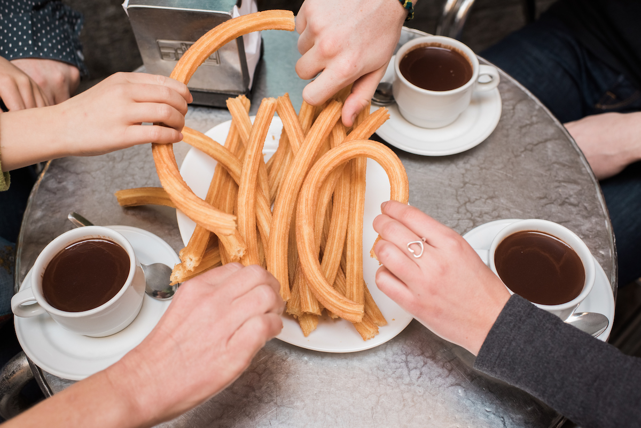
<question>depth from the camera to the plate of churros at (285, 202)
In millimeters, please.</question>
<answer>490 millimeters</answer>
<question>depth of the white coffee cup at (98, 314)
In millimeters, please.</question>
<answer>437 millimeters</answer>
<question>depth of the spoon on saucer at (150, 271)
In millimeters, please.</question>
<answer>498 millimeters</answer>
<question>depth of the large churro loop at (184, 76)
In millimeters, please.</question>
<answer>497 millimeters</answer>
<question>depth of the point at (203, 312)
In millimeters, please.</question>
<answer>407 millimeters</answer>
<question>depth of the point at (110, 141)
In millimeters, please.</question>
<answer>473 millimeters</answer>
